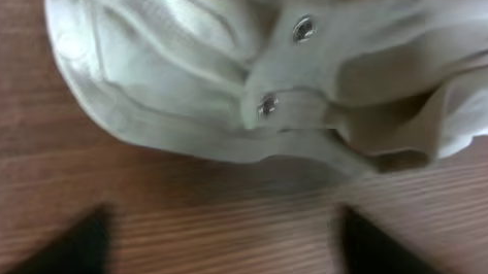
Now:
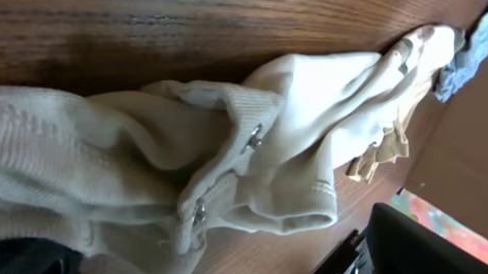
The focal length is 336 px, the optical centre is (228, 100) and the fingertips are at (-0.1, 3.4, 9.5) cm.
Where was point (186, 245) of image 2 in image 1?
[250, 120]
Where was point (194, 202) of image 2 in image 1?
[261, 90]
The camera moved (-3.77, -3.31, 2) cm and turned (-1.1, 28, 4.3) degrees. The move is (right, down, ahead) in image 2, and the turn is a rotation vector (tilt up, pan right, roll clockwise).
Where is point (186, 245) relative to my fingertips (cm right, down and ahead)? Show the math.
In image 1: (250, 120)
Lens distortion: small
Corrected for the turn = (250, 120) rotated by (1.1, -28, -4.3) degrees = (78, 120)
Shift in y = 120 − 245 = -125 px
Pixels from centre = 120 − 100 = 20 px
Depth = (focal length × move down − pixels from centre × move ahead) / shift = (336 × (-3.31) − 20 × 2) / (-125) = (-1112.16 − 40) / (-125) = -1152.16 / (-125) = 9.2 cm
Right of the camera = (x − centre x) × depth / focal length = (186 − 228) × 9.2 / 336 = -1.1 cm
Down from the camera = (y − centre y) × depth / focal length = (245 − 100) × 9.2 / 336 = 4.0 cm
From the fingertips = (right, down, depth) − fingertips = (-1.1, 4.0, 9.2) − (-0.1, 3.4, 9.5) = (-1.0, 0.6, -0.3) cm
Is that point where the fingertips would close? yes
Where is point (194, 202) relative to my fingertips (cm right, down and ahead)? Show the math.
In image 1: (261, 90)
Lens distortion: small
Corrected for the turn = (261, 90) rotated by (1.1, -28, -4.3) degrees = (88, 86)
Shift in y = 86 − 202 = -116 px
Pixels from centre = 86 − 100 = -14 px
Depth = (focal length × move down − pixels from centre × move ahead) / shift = (336 × (-3.31) − (-14) × 2) / (-116) = (-1112.16 − (-28)) / (-116) = -1084.16 / (-116) = 9.3 cm
Right of the camera = (x − centre x) × depth / focal length = (194 − 228) × 9.3 / 336 = -0.9 cm
Down from the camera = (y − centre y) × depth / focal length = (202 − 100) × 9.3 / 336 = 2.8 cm
From the fingertips = (right, down, depth) − fingertips = (-0.9, 2.8, 9.3) − (-0.1, 3.4, 9.5) = (-0.8, -0.6, -0.2) cm
Is that point where the fingertips would close? yes
